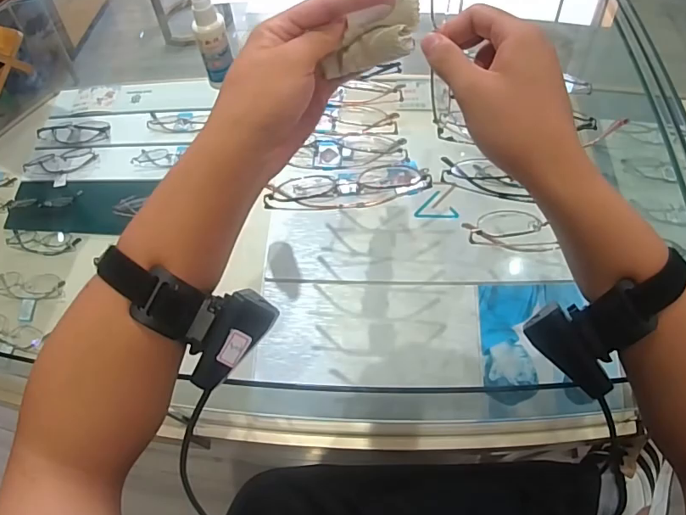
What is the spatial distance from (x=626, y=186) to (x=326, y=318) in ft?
1.42

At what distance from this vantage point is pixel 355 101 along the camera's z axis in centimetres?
45.4

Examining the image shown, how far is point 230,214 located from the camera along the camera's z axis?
1.030 feet

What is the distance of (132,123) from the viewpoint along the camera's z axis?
0.73 metres

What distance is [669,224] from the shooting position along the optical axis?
59.7cm

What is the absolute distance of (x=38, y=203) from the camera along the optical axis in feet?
2.24

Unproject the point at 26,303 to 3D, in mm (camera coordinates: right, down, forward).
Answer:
(-432, 73, 617)

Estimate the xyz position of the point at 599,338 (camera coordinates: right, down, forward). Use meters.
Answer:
(0.157, 0.054, 0.293)

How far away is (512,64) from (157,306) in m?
0.25

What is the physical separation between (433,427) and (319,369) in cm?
13.8

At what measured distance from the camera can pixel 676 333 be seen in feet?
0.84

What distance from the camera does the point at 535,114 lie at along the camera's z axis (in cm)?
26.6

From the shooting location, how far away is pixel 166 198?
298 mm

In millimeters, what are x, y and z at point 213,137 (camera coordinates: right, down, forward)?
(-78, -69, 296)

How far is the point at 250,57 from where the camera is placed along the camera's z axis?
0.973 ft

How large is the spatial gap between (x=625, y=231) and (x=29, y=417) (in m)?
0.38
